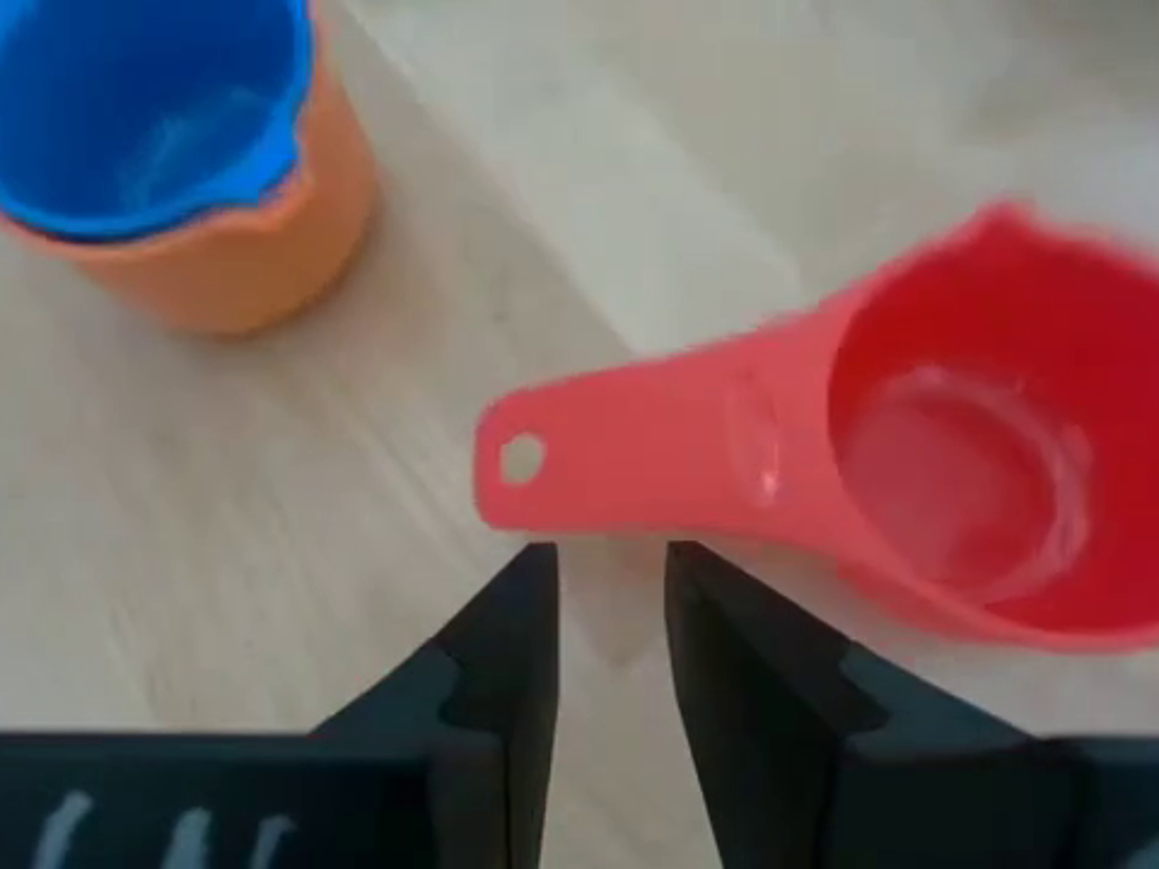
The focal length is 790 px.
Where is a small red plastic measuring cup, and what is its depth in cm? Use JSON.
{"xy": [1003, 430], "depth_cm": 16.6}
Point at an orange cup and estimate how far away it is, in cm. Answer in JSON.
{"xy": [242, 266], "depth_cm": 16.3}
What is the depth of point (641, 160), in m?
0.208
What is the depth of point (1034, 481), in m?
0.161
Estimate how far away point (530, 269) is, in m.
0.201
